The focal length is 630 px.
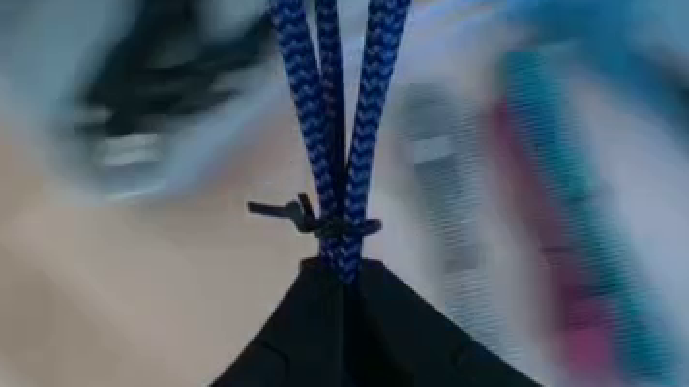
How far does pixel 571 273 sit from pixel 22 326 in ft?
0.83

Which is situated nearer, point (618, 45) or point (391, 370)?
point (391, 370)

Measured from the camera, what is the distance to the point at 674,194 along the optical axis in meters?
0.32

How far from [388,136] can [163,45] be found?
11.8cm

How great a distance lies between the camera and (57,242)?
285 mm

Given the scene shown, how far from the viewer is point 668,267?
0.31 metres

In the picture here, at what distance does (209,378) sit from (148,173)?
100 millimetres

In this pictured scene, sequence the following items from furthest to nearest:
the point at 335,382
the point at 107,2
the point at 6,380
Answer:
1. the point at 107,2
2. the point at 6,380
3. the point at 335,382

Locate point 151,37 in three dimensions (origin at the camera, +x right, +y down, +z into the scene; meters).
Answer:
(-0.095, -0.077, 0.300)

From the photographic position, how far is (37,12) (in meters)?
0.30

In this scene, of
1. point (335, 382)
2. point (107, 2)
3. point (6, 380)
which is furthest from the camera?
point (107, 2)

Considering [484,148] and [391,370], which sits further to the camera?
[484,148]

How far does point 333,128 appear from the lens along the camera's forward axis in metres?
0.10

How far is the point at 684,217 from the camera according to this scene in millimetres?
315

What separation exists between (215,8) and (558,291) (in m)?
0.21

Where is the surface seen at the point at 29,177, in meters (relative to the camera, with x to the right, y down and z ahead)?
(-0.151, -0.008, 0.288)

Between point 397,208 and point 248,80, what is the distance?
94 millimetres

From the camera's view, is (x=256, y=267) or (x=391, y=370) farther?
(x=256, y=267)

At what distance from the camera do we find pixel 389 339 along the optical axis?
7.8 centimetres

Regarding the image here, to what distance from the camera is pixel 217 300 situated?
11.37 inches

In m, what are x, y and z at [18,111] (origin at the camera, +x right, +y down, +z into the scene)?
(-0.159, -0.040, 0.293)

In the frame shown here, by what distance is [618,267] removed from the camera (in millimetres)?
291

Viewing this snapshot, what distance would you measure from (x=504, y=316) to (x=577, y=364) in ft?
0.13
